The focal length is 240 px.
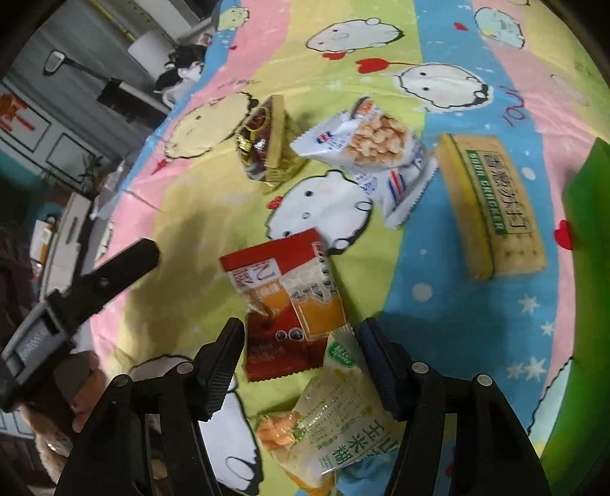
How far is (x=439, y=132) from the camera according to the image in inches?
5.57

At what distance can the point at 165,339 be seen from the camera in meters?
0.17

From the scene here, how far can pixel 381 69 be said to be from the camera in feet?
0.62

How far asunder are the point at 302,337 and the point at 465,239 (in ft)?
0.35

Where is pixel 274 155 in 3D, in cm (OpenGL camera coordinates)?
(-2.0, 7.4, -15.1)

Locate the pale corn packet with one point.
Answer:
[339, 411]

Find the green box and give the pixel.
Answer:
(583,267)

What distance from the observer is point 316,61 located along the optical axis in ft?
0.76

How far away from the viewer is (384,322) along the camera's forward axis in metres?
0.12

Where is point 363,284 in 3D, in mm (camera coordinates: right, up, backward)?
(34, -13, -130)

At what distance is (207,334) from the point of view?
15.4 cm

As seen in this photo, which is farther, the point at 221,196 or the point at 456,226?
the point at 221,196

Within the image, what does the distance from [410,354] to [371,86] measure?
238mm

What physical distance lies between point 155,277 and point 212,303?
8.6cm

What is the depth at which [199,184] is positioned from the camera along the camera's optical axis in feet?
0.71

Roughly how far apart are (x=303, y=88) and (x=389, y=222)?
19.8 cm

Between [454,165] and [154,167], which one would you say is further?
[154,167]

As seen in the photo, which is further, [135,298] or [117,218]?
[117,218]

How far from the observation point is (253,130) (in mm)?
141

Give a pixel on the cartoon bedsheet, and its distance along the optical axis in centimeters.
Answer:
[438, 275], 11.6 centimeters
